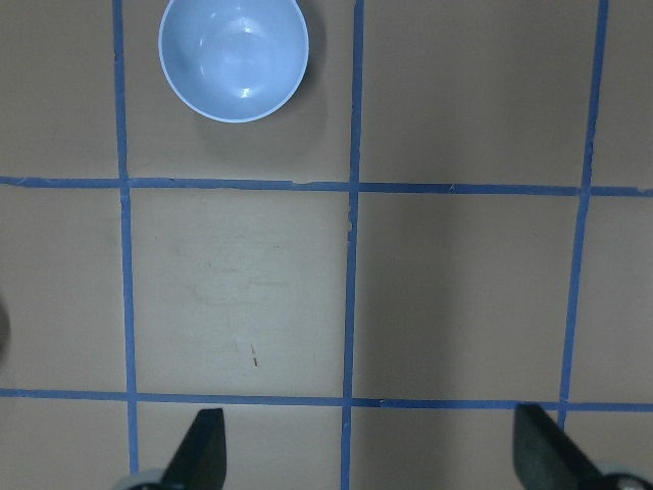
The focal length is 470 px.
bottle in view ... No.
blue bowl (x, y) ... <233, 56>
